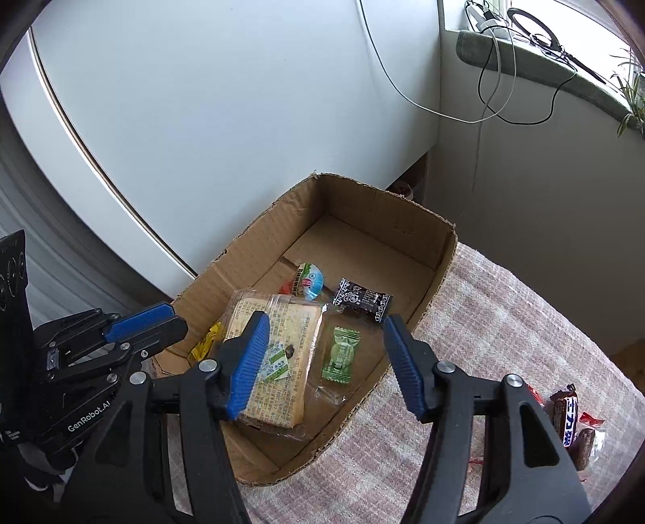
The image puts the black candy at (363, 300) at a depth of 215 millimetres.
The range from the camera to the white cabinet at (202, 121) is 186 millimetres.
The camera sees the round jelly cup at (308, 280) at a depth of 231 millimetres.
The spot at pixel (508, 214) lies at a distance from the open cardboard box at (363, 210) of about 493 millimetres.
Comparing the spot at pixel (508, 214) with the open cardboard box at (363, 210), the nearer to the camera is the open cardboard box at (363, 210).
Along the camera's viewing axis, the green candy at (341, 355) is 202 millimetres out.
Judging by eye, the small yellow packet at (206, 343) is 228 millimetres from the camera.
